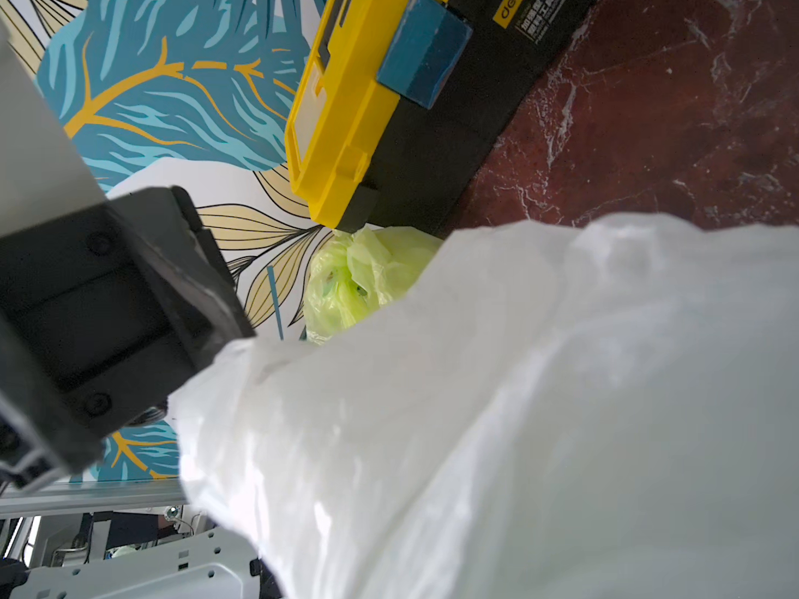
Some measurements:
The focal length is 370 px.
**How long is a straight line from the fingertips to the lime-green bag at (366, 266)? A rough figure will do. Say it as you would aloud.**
two hundred sixty-three millimetres

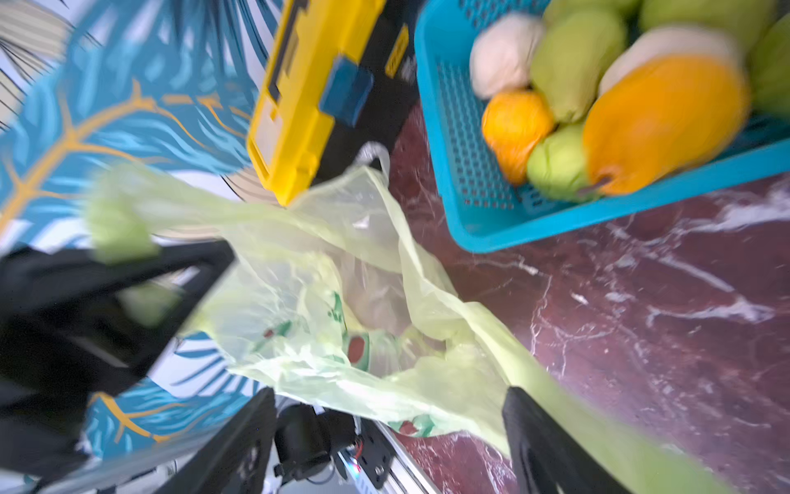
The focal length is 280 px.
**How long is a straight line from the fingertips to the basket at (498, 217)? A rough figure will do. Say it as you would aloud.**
two hundred forty-one millimetres

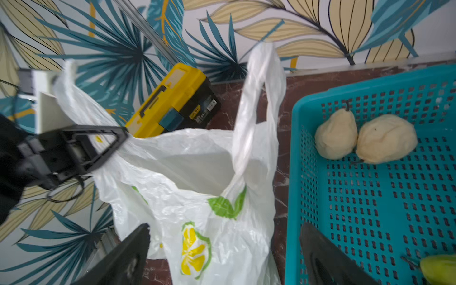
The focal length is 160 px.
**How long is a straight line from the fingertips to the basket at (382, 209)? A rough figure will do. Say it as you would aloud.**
three hundred fourteen millimetres

